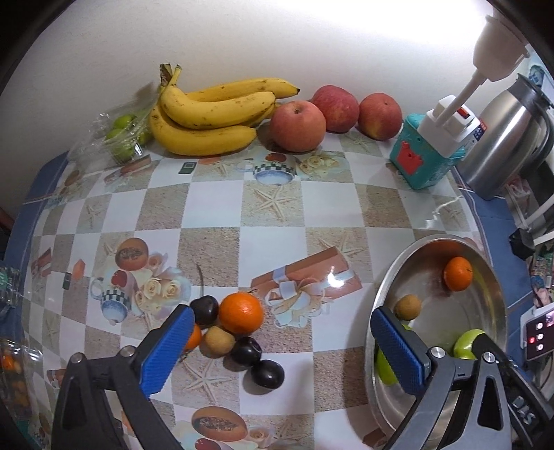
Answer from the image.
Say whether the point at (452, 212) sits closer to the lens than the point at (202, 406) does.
no
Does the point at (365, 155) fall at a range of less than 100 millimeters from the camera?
no
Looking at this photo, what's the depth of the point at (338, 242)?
214 millimeters
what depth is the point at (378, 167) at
264 millimeters
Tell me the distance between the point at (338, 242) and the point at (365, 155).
154 millimeters
